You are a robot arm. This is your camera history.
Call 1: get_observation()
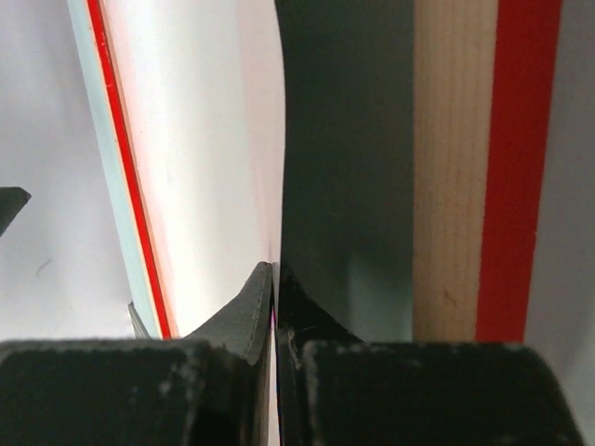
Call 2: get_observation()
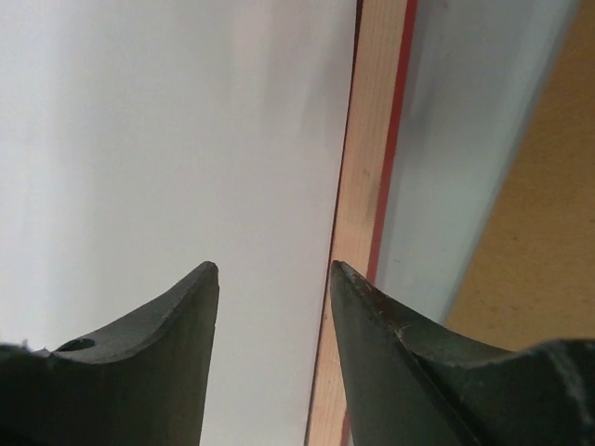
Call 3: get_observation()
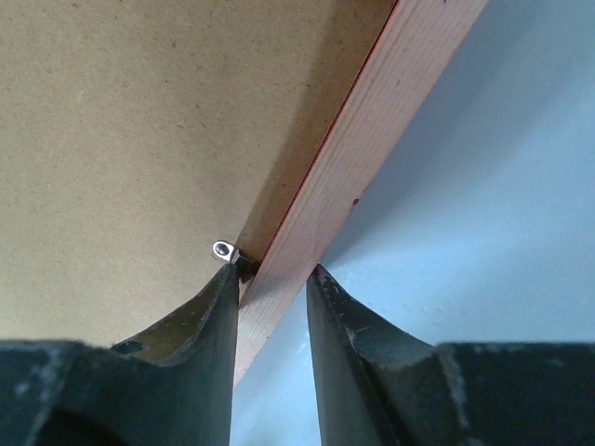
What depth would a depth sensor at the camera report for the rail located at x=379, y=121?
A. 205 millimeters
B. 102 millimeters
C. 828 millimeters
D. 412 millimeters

B

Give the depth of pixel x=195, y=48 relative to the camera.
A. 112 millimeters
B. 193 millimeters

A

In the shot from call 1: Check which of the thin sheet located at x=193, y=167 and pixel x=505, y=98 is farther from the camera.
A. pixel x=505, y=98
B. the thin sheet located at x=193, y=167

B

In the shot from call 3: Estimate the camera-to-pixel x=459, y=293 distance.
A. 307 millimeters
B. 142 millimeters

B

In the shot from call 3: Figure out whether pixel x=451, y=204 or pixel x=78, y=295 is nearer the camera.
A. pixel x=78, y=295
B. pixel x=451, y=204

B

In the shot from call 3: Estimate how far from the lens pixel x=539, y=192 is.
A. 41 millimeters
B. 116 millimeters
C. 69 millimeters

B

